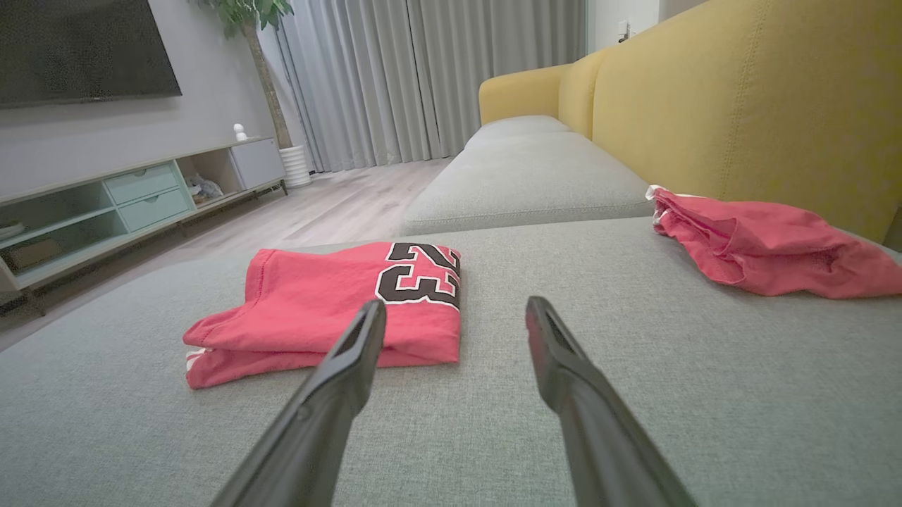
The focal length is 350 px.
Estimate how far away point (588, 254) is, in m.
0.36
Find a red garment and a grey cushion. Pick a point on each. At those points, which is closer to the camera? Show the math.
Red garment: pixel (308, 289), depth ≈ 30.6 cm
Grey cushion: pixel (756, 381), depth ≈ 20.4 cm
Depths: 20.4 < 30.6
Answer: grey cushion
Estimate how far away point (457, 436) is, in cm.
20.3
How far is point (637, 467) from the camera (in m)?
0.06
